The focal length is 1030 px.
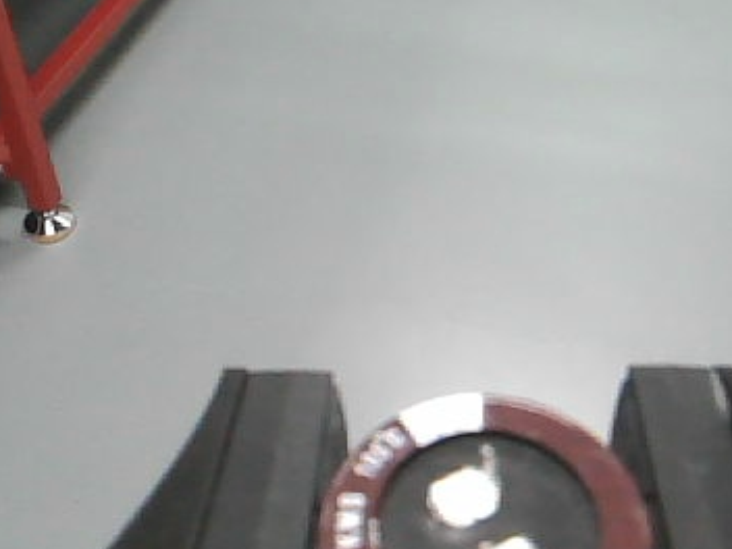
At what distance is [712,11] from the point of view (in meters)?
2.17

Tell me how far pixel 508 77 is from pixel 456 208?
1.344ft

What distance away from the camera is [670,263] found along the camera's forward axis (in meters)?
1.63

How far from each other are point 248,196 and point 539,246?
49.7 cm

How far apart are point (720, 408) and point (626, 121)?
186.8 centimetres

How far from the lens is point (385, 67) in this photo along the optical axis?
203.1cm

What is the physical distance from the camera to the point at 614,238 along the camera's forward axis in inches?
66.00

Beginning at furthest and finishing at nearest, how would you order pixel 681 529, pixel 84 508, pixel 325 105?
pixel 325 105 > pixel 84 508 > pixel 681 529

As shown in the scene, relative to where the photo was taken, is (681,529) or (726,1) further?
(726,1)

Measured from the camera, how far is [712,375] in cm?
12.4

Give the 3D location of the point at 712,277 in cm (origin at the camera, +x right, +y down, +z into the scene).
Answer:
(55.2, 0.8, 160.9)

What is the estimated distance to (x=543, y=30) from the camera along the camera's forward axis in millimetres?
2120

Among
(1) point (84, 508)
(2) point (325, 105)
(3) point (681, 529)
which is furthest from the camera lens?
(2) point (325, 105)

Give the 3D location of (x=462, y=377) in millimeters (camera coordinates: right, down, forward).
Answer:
(138, 146, 1482)

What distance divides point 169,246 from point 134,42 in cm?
60.9

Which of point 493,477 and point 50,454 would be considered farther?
point 50,454

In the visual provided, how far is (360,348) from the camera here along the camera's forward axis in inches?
59.88

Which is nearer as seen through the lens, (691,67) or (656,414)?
(656,414)

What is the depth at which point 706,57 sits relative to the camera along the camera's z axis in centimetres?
204.8

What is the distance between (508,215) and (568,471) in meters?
1.64

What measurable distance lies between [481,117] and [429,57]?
0.739 ft

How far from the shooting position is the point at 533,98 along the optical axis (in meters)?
1.95

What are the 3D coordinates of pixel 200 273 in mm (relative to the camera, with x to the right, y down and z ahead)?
(-252, -4, 1634)
